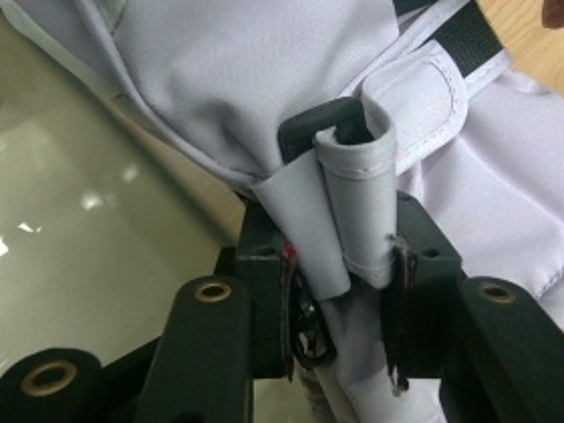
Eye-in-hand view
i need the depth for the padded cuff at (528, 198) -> 116 millimetres.
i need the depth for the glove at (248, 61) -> 79 millimetres.
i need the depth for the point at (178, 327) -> 65 millimetres.
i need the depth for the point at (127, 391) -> 67 millimetres.
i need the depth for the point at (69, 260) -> 232 millimetres.
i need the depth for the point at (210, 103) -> 79 millimetres.
